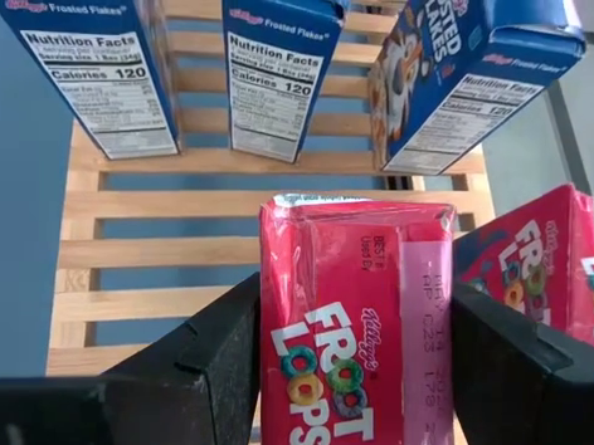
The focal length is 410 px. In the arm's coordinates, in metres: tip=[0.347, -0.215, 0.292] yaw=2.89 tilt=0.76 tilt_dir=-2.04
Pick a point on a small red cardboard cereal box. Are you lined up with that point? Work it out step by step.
Small red cardboard cereal box: pixel (355, 252)
Going straight down, the gripper lands at: (356, 292)
Offset right in the image ≈ -0.006 m
Offset up in the image ≈ 0.004 m
Image right, in the arm's axes = (cos(yaw), sin(yaw)) = (cos(2.89), sin(2.89)) = (-0.969, 0.249)
Image up, in the arm's axes = (-sin(yaw), cos(yaw)) = (-0.249, -0.969)
Move = offset right * image right + offset up * image up = -0.006 * (-0.969, 0.249) + 0.004 * (-0.249, -0.969) = (0.005, -0.005) m
Goal = tip + move = (0.347, -0.215) + (0.005, -0.005) = (0.352, -0.220) m
Distance to move = sqrt(0.005^2 + (-0.005)^2) = 0.007 m
Lined up (within 0.02 m)? 0.007 < 0.02, so yes
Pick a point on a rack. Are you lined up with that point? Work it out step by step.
Rack: pixel (87, 306)
Going straight down, the gripper lands at: (356, 292)
Offset right in the image ≈ -0.107 m
Offset up in the image ≈ 0.015 m (measured parallel to the ground, though from here the point appears below the landing spot)
Image right, in the arm's axes = (cos(yaw), sin(yaw)) = (cos(2.89), sin(2.89)) = (-0.969, 0.249)
Image up, in the arm's axes = (-sin(yaw), cos(yaw)) = (-0.249, -0.969)
Move = offset right * image right + offset up * image up = -0.107 * (-0.969, 0.249) + 0.015 * (-0.249, -0.969) = (0.100, -0.041) m
Goal = tip + move = (0.347, -0.215) + (0.100, -0.041) = (0.447, -0.256) m
Distance to move = sqrt(0.100^2 + (-0.041)^2) = 0.108 m
Lined up (within 0.02 m)? 0.108 >= 0.02, so no
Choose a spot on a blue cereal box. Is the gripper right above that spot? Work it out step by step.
Blue cereal box: pixel (476, 52)
Going straight down, the gripper lands at: (356, 292)
Offset right in the image ≈ 0.052 m
Offset up in the image ≈ 0.095 m
Image right, in the arm's axes = (cos(yaw), sin(yaw)) = (cos(2.89), sin(2.89)) = (-0.969, 0.249)
Image up, in the arm's axes = (-sin(yaw), cos(yaw)) = (-0.249, -0.969)
Move = offset right * image right + offset up * image up = 0.052 * (-0.969, 0.249) + 0.095 * (-0.249, -0.969) = (-0.074, -0.079) m
Goal = tip + move = (0.347, -0.215) + (-0.074, -0.079) = (0.273, -0.294) m
Distance to move = sqrt((-0.074)^2 + (-0.079)^2) = 0.108 m
Lined up (within 0.02 m)? 0.108 >= 0.02, so no
